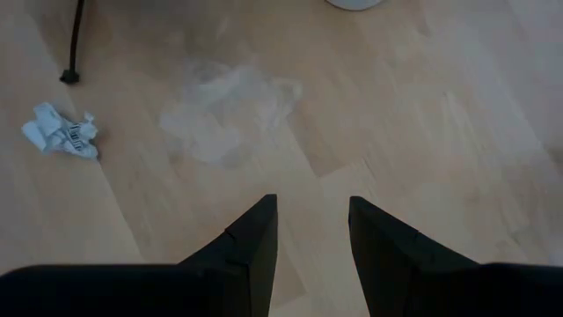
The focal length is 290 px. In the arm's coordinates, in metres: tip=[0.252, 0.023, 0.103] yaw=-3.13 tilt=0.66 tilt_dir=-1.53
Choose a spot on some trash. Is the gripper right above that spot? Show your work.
Trash: pixel (55, 135)
Spot straight below the gripper: (304, 227)
Error right in the image: about -0.170 m
Error up in the image: about 0.060 m
Image right, in the arm's axes = (cos(yaw), sin(yaw)) = (cos(-3.13), sin(-3.13)) = (-1.000, -0.012)
Image up, in the arm's axes = (-sin(yaw), cos(yaw)) = (0.012, -1.000)
Move = error right * image right + error up * image up = -0.170 * (-1.000, -0.012) + 0.060 * (0.012, -1.000) = (0.171, -0.058) m
Goal = tip + move = (0.252, 0.023) + (0.171, -0.058) = (0.423, -0.035) m
Length of the move = sqrt(0.171^2 + (-0.058)^2) = 0.181 m
Lined up (within 0.02 m)? 0.181 >= 0.02, so no
